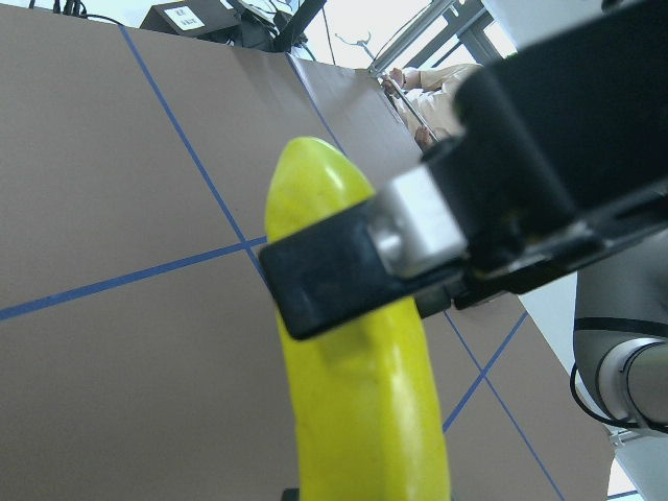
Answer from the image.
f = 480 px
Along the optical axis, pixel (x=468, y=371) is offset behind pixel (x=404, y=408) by 810 millimetres.
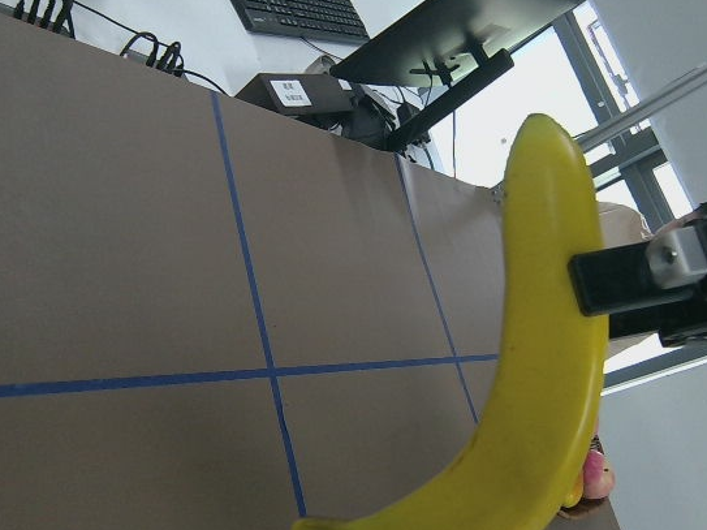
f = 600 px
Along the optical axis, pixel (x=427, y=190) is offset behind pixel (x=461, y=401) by 218 millimetres.
